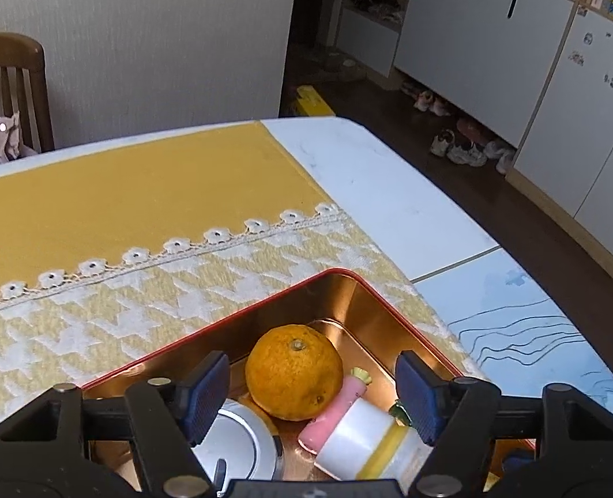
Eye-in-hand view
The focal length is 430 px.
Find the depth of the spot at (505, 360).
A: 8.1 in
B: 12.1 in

B

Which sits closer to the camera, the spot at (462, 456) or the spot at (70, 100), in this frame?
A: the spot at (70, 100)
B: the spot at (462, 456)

B

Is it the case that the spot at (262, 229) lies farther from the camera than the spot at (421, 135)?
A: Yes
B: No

B

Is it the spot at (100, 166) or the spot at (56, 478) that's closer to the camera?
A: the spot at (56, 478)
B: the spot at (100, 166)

A

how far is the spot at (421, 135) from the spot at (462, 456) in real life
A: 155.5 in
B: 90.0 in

B

